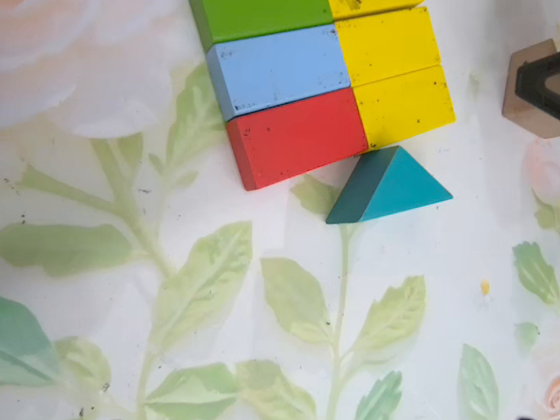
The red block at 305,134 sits 20 cm from the camera.
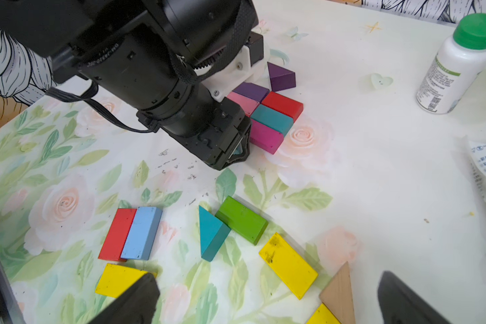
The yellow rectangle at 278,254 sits 24 cm from the camera.
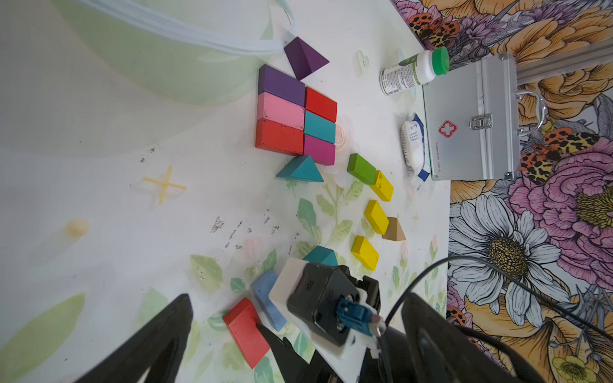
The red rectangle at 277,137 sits 25 cm from the camera.
